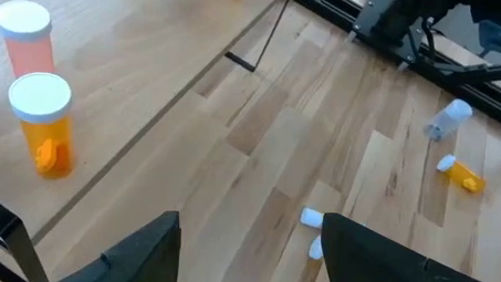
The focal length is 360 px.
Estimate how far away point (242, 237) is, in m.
0.385
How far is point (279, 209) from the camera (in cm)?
41.6
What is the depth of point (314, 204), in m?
0.433
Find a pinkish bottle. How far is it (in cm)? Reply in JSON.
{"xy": [22, 19], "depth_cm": 18.5}
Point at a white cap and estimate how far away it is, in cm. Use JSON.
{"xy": [40, 92], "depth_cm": 16.4}
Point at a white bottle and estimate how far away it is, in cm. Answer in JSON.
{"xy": [456, 114], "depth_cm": 52.6}
